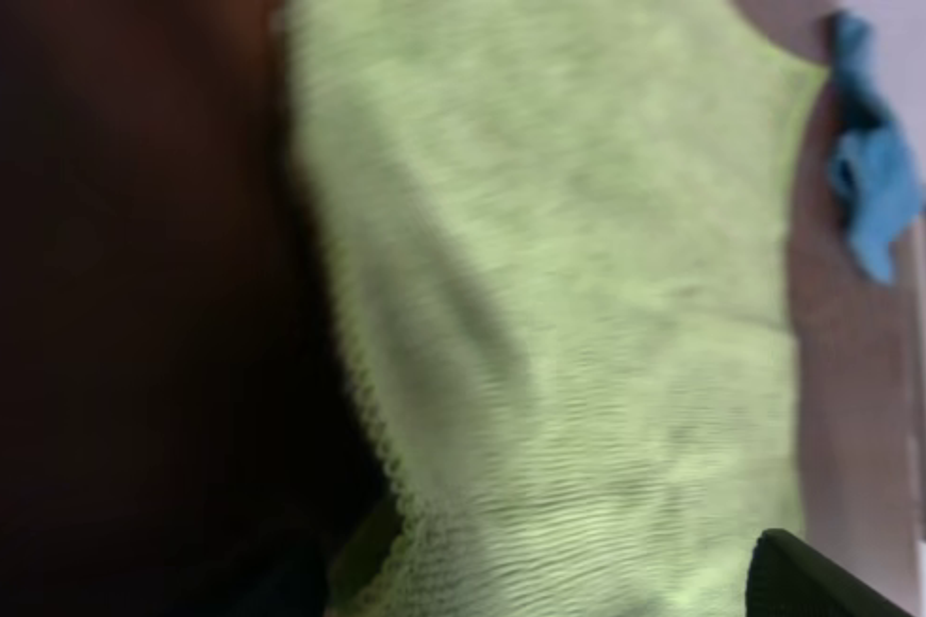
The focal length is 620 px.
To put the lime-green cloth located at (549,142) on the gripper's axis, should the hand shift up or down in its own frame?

Up

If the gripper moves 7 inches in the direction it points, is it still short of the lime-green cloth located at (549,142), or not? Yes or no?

No

